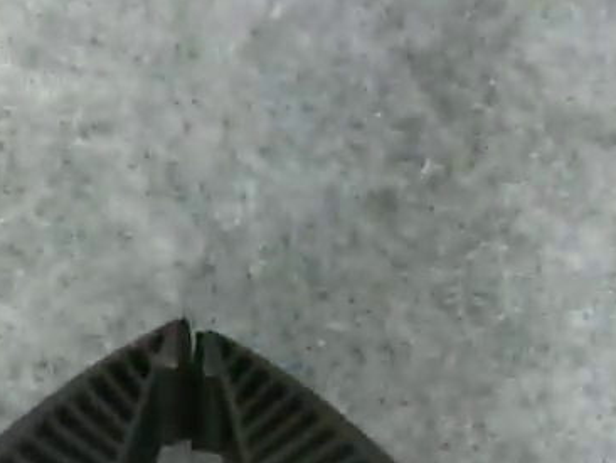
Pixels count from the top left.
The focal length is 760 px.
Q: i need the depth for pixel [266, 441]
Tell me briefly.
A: About 10.0 centimetres from the camera.
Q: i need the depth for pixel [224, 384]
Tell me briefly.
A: About 10.9 centimetres from the camera.
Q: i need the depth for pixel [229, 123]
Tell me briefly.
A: About 13.6 centimetres from the camera.
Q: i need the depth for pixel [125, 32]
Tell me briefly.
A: About 13.4 centimetres from the camera.
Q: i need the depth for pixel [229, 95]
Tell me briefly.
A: About 13.6 centimetres from the camera.
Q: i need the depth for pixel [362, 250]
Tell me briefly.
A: About 13.8 centimetres from the camera.
